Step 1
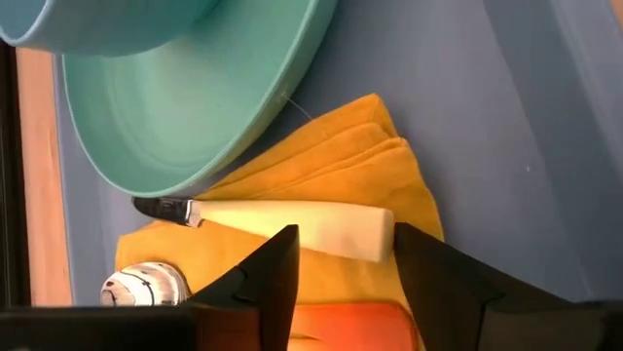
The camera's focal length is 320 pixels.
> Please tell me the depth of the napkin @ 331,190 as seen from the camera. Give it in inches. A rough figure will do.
5
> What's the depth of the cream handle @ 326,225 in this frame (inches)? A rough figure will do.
4
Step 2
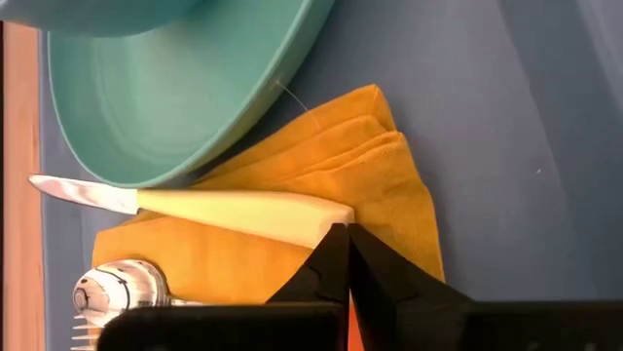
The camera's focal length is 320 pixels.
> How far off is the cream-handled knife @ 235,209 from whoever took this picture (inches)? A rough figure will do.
5
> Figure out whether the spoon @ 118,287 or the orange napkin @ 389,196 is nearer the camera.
orange napkin
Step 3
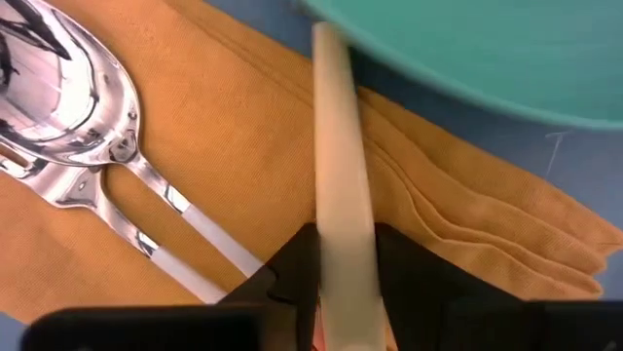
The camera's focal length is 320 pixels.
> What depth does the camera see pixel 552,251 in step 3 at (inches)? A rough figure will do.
4
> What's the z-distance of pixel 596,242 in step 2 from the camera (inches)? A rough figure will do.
3
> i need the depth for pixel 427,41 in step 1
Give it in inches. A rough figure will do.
4
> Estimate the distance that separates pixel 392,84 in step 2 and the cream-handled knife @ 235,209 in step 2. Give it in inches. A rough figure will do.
3
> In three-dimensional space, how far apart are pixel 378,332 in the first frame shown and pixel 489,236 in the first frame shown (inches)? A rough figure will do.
2
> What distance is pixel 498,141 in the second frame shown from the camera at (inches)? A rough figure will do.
4
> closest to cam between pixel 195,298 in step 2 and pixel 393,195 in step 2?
pixel 393,195 in step 2
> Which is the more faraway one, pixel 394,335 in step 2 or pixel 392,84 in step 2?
pixel 392,84 in step 2
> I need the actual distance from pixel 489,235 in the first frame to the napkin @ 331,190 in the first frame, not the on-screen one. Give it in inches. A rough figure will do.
2
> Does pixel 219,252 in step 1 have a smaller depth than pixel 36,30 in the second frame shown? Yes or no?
Yes
